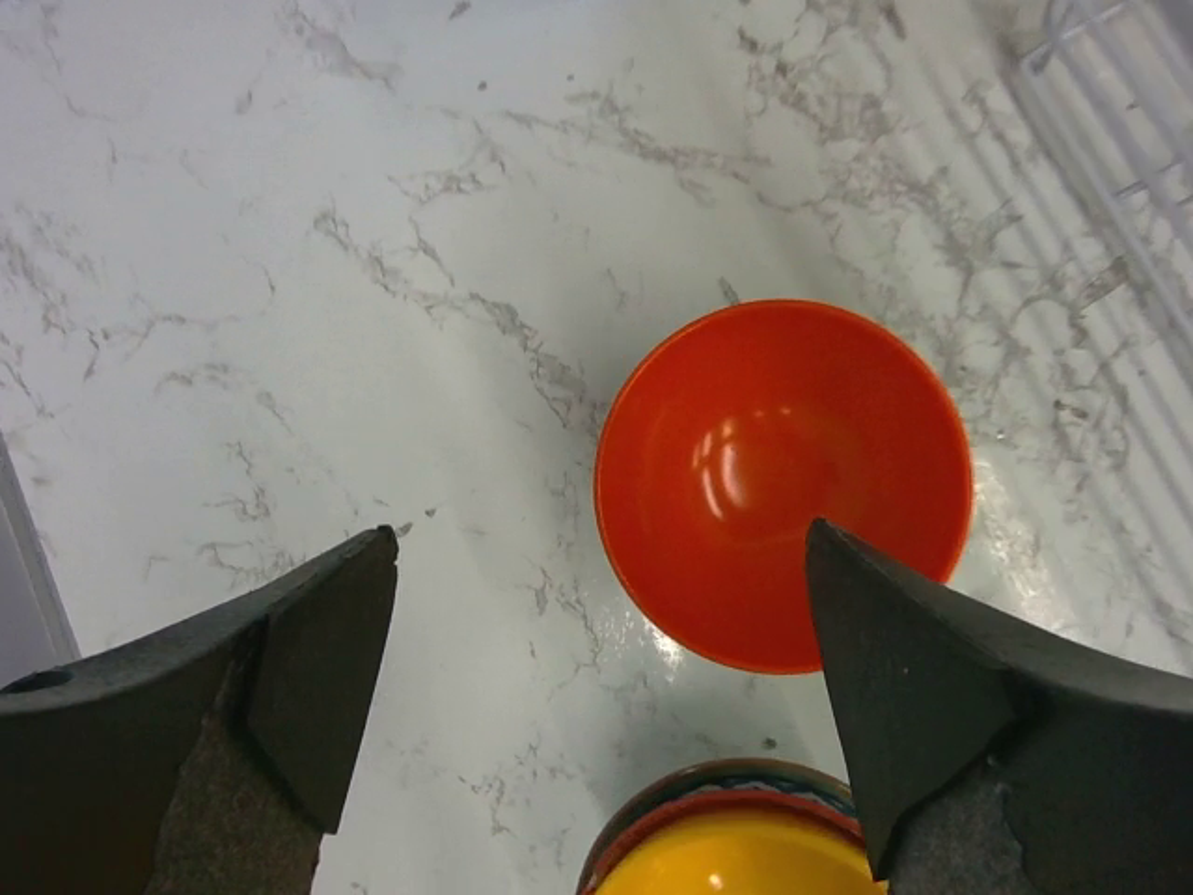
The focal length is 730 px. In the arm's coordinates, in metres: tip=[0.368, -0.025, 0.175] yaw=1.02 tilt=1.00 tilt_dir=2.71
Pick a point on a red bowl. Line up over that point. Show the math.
Red bowl: pixel (783, 476)
Spot straight below the gripper: (652, 536)
Gap right in the image: about 0.043 m
Gap up in the image: about 0.019 m
Image right, in the arm's axes = (cos(yaw), sin(yaw)) = (cos(1.02), sin(1.02)) = (0.523, 0.852)
Image up, in the arm's axes = (-sin(yaw), cos(yaw)) = (-0.852, 0.523)
Move = gap right * image right + gap up * image up = 0.043 * (0.523, 0.852) + 0.019 * (-0.852, 0.523) = (0.006, 0.047) m
New position = tip + move = (0.368, -0.025) + (0.006, 0.047) = (0.374, 0.022) m
Length of the move = sqrt(0.006^2 + 0.047^2) = 0.047 m
Lined up before moving (within 0.02 m)? 0.047 >= 0.02, so no
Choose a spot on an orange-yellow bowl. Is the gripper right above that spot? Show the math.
Orange-yellow bowl: pixel (746, 864)
Spot straight below the gripper: (652, 536)
Gap right in the image: about 0.028 m
Gap up in the image: about -0.100 m
Image right, in the arm's axes = (cos(yaw), sin(yaw)) = (cos(1.02), sin(1.02)) = (0.523, 0.852)
Image up, in the arm's axes = (-sin(yaw), cos(yaw)) = (-0.852, 0.523)
Move = gap right * image right + gap up * image up = 0.028 * (0.523, 0.852) + (-0.100) * (-0.852, 0.523) = (0.100, -0.028) m
New position = tip + move = (0.368, -0.025) + (0.100, -0.028) = (0.468, -0.053) m
Length of the move = sqrt(0.100^2 + (-0.028)^2) = 0.104 m
Lined up (within 0.02 m)? 0.104 >= 0.02, so no
